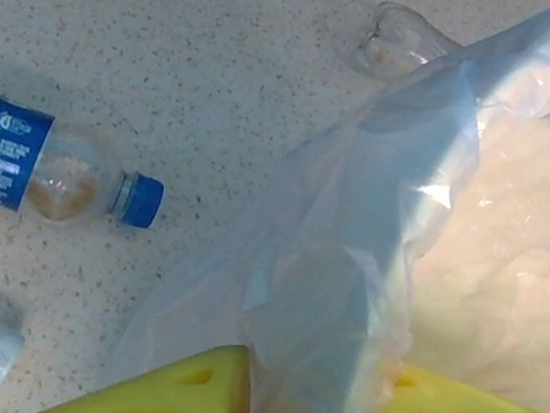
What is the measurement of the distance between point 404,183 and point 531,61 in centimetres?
4.7

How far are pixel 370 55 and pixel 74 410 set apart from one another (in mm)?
447

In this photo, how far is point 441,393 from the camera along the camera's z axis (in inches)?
2.91

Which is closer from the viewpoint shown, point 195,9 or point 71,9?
point 71,9

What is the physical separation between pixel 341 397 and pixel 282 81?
38.5 cm

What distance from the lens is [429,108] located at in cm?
9.9

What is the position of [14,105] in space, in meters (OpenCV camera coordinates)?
(-0.140, -0.054, 0.306)

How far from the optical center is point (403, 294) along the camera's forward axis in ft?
0.25

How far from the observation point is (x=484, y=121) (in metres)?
0.10

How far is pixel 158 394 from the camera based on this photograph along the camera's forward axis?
0.07m

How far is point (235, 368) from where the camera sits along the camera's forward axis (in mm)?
82

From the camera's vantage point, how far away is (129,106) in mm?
383

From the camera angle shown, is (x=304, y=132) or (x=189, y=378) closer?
(x=189, y=378)

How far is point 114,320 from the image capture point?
0.34 metres

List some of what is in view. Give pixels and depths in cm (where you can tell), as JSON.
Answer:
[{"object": "speckled tabletop", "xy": [182, 6], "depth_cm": 42.0}, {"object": "blue-labelled clear bottle", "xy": [5, 157]}]

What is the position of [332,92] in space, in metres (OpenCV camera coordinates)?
(0.046, -0.091, 0.453)

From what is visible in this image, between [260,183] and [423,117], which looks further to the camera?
[260,183]

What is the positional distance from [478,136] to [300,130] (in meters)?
0.34
